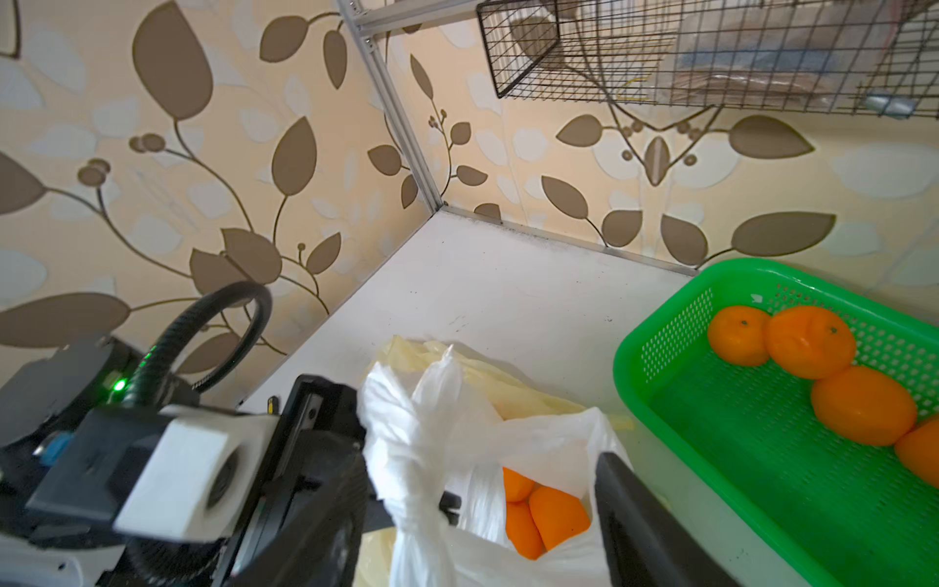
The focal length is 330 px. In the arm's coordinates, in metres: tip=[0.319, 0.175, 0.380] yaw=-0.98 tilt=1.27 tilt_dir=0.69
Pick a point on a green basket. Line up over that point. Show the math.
Green basket: pixel (660, 356)
Going straight down, the gripper lands: below the image
Offset right in the image ≈ 0.149 m
Offset up in the image ≈ 0.223 m
Image right, in the arm's axes = (cos(yaw), sin(yaw)) = (cos(-0.98), sin(-0.98)) = (0.557, -0.830)
Image up, in the arm's axes = (-sin(yaw), cos(yaw)) = (0.830, 0.557)
Move = offset right × image right + offset up × image up = 0.149 × (0.557, -0.830) + 0.223 × (0.830, 0.557) = (0.268, 0.001) m
New position = tip + move = (0.319, 0.175) + (0.268, 0.001) = (0.587, 0.176) m
Length of the move = √(0.268² + 0.001²) = 0.268 m
Lined up before moving (within 0.02 m)? 0.268 ≥ 0.02, so no
